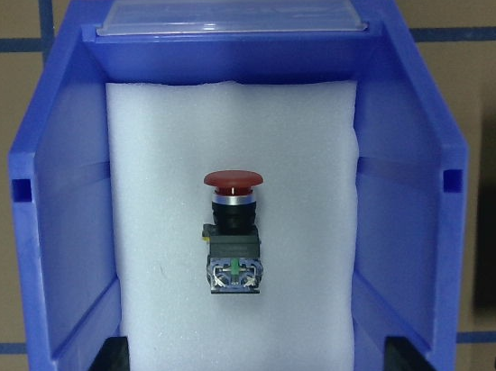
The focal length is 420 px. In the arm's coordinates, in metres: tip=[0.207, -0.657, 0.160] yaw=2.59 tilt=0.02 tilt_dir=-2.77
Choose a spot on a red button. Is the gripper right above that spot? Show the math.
Red button: at (230, 182)
Going straight down, the gripper lands at: (246, 266)
Gap right in the picture ~ -0.009 m
Gap up in the picture ~ 0.056 m
Picture right, in the arm's axes = (cos(yaw), sin(yaw)) = (cos(2.59), sin(2.59)) = (-0.852, 0.524)
Picture up, in the arm's axes = (-sin(yaw), cos(yaw)) = (-0.524, -0.852)
Move = gap right * picture right + gap up * picture up = -0.009 * (-0.852, 0.524) + 0.056 * (-0.524, -0.852) = (-0.022, -0.052) m
New position = tip + move = (0.207, -0.657) + (-0.022, -0.052) = (0.185, -0.709) m
Length of the move = sqrt((-0.022)**2 + (-0.052)**2) = 0.056 m
Lined up (within 0.02 m)? 0.056 >= 0.02, so no
